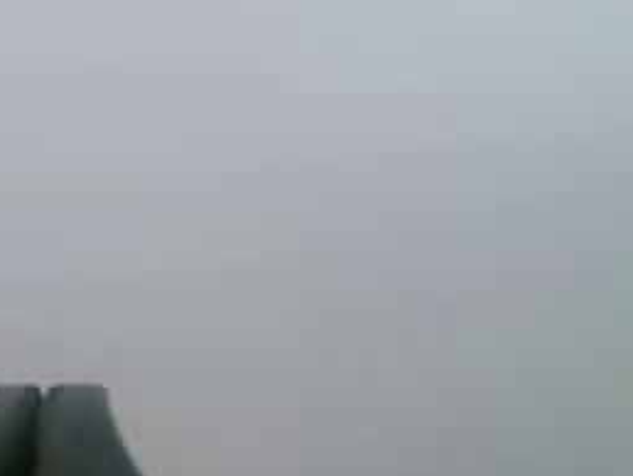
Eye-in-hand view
(1) How far into the scene is the spot at pixel (499, 84), counting from the camera?
Solution: about 566 millimetres
(2) What's the range from the camera to the spot at pixel (278, 234)?
Solution: about 557 millimetres
(3) What is the distance between the spot at pixel (219, 413) and the spot at pixel (587, 386), measured point to point?
Solution: about 206 millimetres
(4) Depth to the spot at pixel (587, 386), please.
Solution: about 565 millimetres
(5) Kindly provide the distance between the spot at pixel (217, 121) and the spot at pixel (374, 447).
Solution: about 207 millimetres
